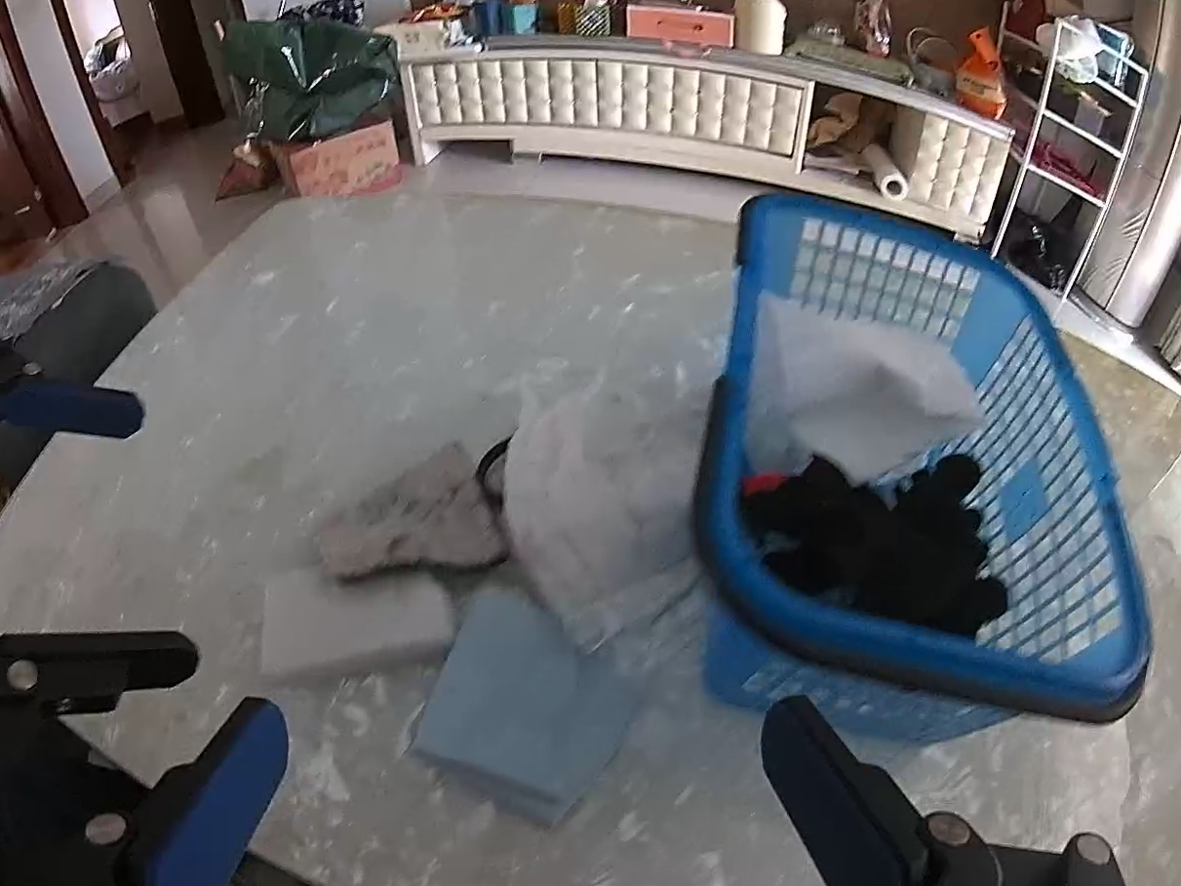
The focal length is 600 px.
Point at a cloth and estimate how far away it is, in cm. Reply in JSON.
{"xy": [523, 714], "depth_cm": 26.2}
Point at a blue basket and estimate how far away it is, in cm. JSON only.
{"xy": [957, 301], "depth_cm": 26.8}
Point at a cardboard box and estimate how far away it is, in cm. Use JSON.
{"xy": [361, 160], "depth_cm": 143.7}
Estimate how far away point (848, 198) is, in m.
1.32
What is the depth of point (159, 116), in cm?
258.3
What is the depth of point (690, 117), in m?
1.30
